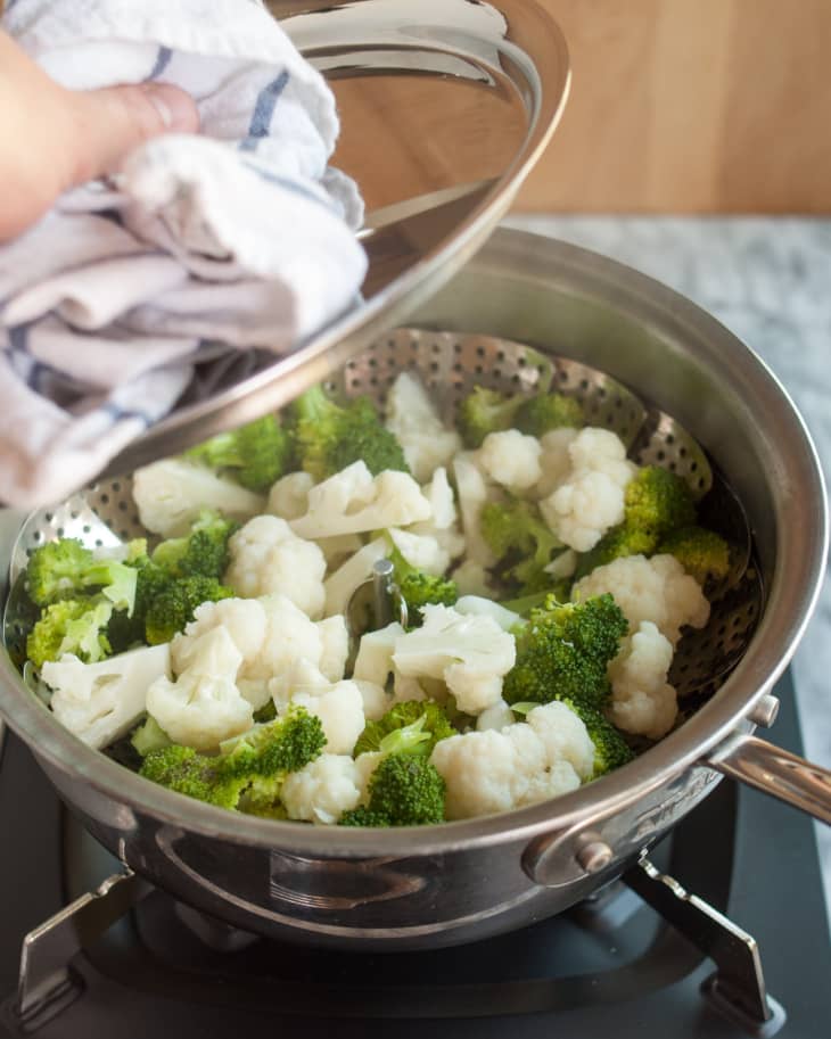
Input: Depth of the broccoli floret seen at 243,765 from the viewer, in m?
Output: Estimated at 0.581 m.
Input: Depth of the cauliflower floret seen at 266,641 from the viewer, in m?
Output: Estimated at 0.628 m.
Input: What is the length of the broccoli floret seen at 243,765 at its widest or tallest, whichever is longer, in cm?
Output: 5.9 cm or so.
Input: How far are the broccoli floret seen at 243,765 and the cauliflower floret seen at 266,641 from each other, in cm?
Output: Roughly 6.0 cm.
